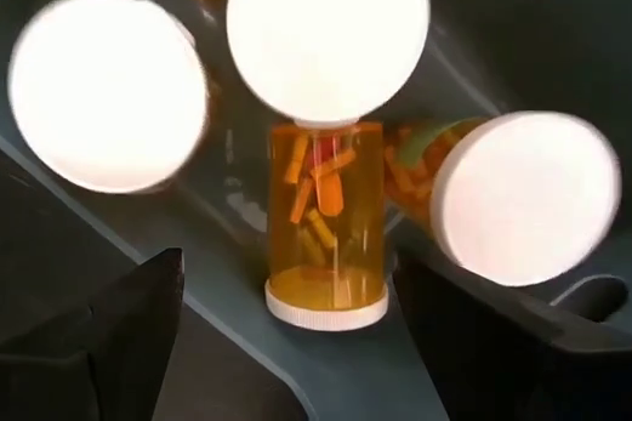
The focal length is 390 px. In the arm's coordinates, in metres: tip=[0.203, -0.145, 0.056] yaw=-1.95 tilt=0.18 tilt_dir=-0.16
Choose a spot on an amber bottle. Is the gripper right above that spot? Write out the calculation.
Amber bottle: pixel (325, 215)
Where the gripper would land: (293, 236)
Offset right in the picture ≈ 0.011 m
Offset up in the picture ≈ 0.008 m
Picture right, in the arm's axes = (cos(yaw), sin(yaw)) = (cos(-1.95), sin(-1.95)) = (-0.370, -0.929)
Picture up, in the arm's axes = (-sin(yaw), cos(yaw)) = (0.929, -0.370)
Move = offset right * picture right + offset up * picture up = 0.011 * (-0.370, -0.929) + 0.008 * (0.929, -0.370) = (0.003, -0.013) m
New position = tip + move = (0.203, -0.145) + (0.003, -0.013) = (0.206, -0.158) m
Distance to move = sqrt(0.003^2 + (-0.013)^2) = 0.013 m
Lined up (within 0.02 m)? 0.013 < 0.02, so yes
